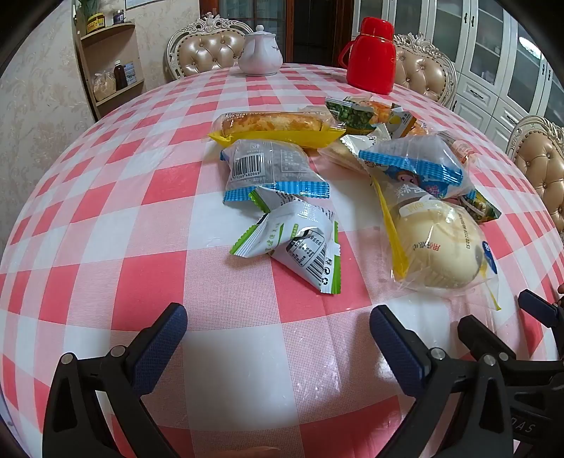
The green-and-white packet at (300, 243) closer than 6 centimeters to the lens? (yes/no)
no

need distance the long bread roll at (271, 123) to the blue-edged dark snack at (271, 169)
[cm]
7.4 centimeters

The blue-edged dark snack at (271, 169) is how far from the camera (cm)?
14.0 centimeters

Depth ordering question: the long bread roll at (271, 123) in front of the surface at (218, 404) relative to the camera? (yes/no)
no

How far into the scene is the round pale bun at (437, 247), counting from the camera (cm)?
9.6 centimeters

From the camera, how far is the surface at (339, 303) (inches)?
4.6 inches

